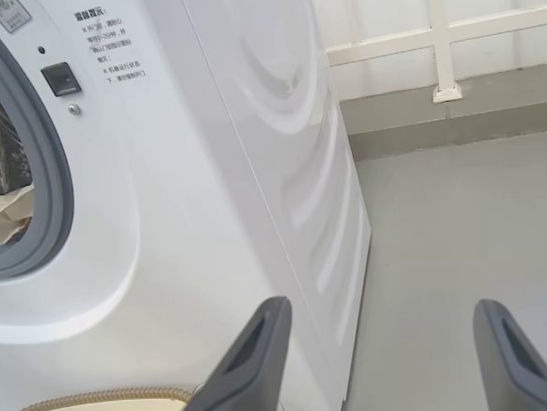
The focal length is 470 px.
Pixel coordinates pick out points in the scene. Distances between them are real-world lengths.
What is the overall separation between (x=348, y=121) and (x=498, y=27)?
40.6 centimetres

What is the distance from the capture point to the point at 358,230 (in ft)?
2.410

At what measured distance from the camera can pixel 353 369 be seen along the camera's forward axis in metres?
0.597

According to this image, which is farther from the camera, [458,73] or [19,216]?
[458,73]

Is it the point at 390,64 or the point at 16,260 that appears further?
the point at 390,64

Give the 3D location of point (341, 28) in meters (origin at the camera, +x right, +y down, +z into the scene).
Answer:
(0.163, -0.415, 1.098)

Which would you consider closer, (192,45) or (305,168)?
(192,45)

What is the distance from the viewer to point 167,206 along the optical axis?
1.302 ft

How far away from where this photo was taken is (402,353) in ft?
1.913

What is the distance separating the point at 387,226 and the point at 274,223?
45.9 centimetres

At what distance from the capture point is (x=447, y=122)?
3.263 ft

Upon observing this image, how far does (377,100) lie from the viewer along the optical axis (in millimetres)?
1192

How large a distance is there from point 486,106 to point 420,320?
1.980 ft

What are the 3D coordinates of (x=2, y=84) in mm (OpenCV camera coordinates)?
(-200, -90, 392)

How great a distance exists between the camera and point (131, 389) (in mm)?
562

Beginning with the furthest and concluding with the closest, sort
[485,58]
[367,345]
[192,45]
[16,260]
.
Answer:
[485,58], [367,345], [16,260], [192,45]

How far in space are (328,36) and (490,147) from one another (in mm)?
466

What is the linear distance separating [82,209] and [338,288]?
0.308 metres

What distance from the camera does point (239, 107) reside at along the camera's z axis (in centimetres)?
41.1

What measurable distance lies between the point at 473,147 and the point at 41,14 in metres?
0.868

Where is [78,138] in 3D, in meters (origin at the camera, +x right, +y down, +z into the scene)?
(-0.151, -0.052, 0.406)

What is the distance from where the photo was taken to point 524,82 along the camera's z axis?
101.9cm

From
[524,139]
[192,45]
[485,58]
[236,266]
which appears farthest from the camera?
[485,58]
